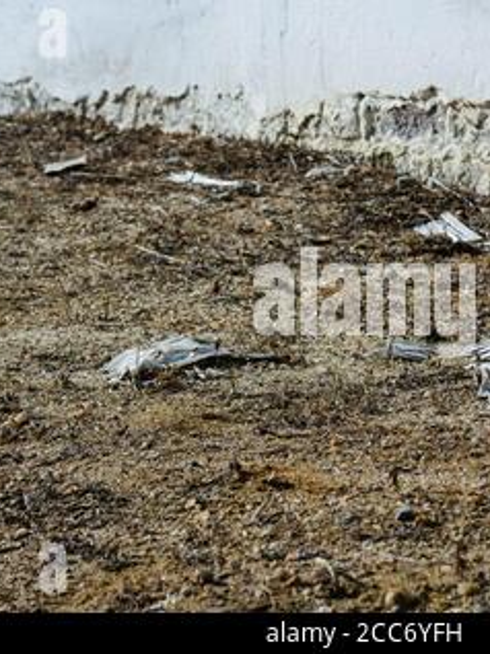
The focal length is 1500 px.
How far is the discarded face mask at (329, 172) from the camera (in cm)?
608.6
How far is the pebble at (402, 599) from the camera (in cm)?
260.7
